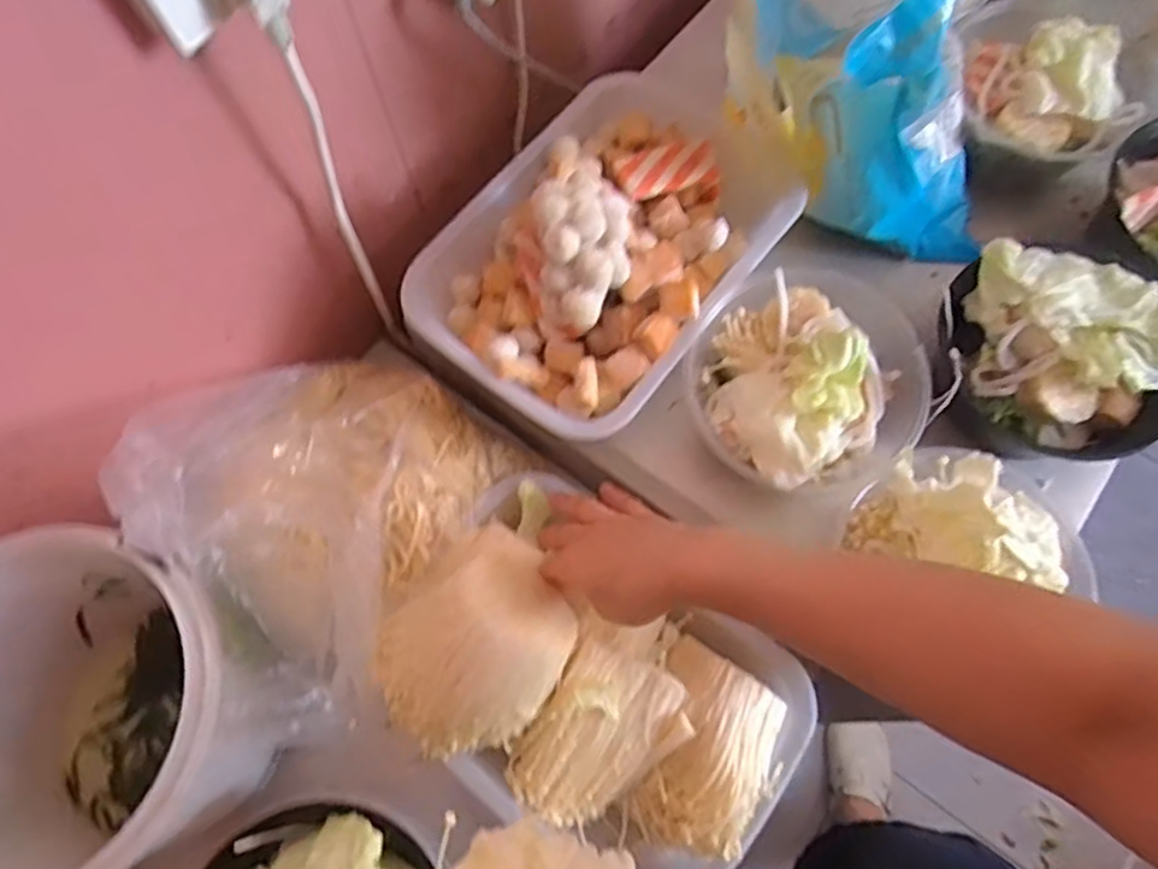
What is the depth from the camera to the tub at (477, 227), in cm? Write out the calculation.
Edges: (706, 114), (481, 387)
Actual size across the view ≈ 26.7 cm
Size in the image = sqrt((706 - 481)^2 + (387 - 114)^2) = 354 px
Focal length ≈ 750 px
Depth = focal length * actual size / size in the image = 750 * 26.7 / 354 = 56.6 cm
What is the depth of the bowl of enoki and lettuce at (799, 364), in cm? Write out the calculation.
Edges: (683, 380), (930, 380)
Actual size across the view ≈ 17.7 cm
Size in the image = 930 - 683 = 247 px
Depth = focal length * actual size / size in the image = 750 * 17.7 / 247 = 53.7 cm
